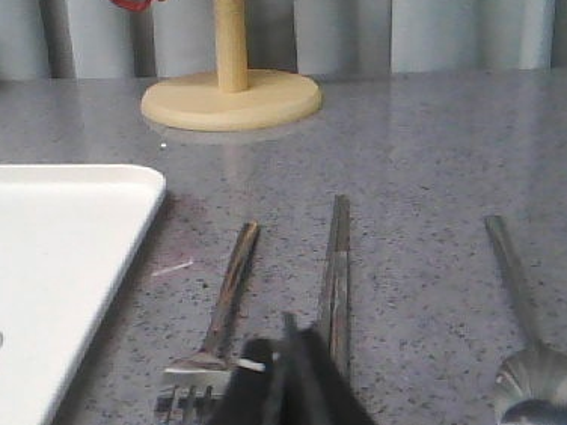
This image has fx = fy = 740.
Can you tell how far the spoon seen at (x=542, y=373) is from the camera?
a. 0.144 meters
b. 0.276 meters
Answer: b
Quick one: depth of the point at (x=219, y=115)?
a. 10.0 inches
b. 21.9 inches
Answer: b
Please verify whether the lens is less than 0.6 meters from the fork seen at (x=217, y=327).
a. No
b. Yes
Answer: b
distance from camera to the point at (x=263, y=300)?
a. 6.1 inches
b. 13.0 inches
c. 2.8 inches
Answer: b
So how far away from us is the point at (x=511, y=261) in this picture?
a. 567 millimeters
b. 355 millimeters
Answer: b
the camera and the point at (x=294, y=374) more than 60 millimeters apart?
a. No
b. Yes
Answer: b
